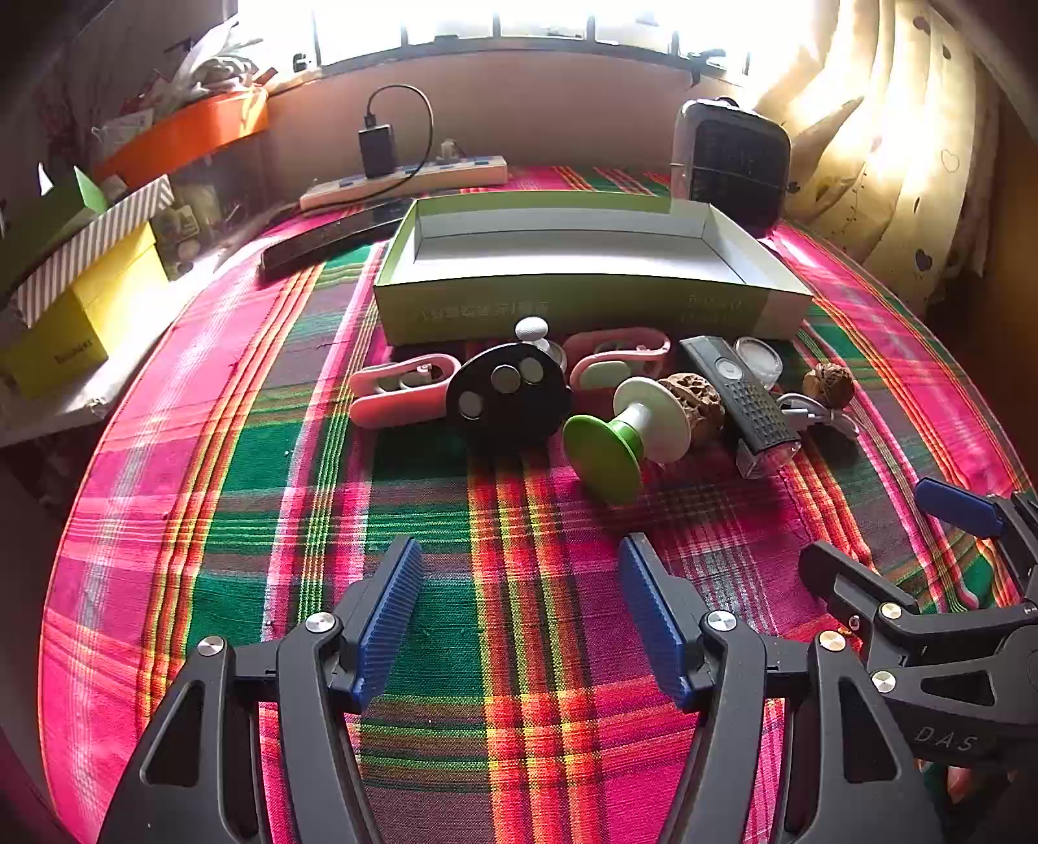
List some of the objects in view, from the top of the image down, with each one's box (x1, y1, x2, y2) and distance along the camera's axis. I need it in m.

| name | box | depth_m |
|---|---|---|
| black rectangular device | [671, 98, 791, 238] | 0.255 |
| black power adapter | [358, 112, 397, 179] | 0.354 |
| white power strip | [300, 156, 508, 211] | 0.386 |
| green open box | [374, 191, 811, 345] | 0.245 |
| black rectangular device | [259, 199, 413, 284] | 0.294 |
| black rectangular device | [680, 336, 801, 478] | 0.127 |
| black round disc | [446, 342, 571, 452] | 0.146 |
| green and white knob | [563, 377, 691, 504] | 0.127 |
| white cable | [777, 393, 860, 439] | 0.149 |

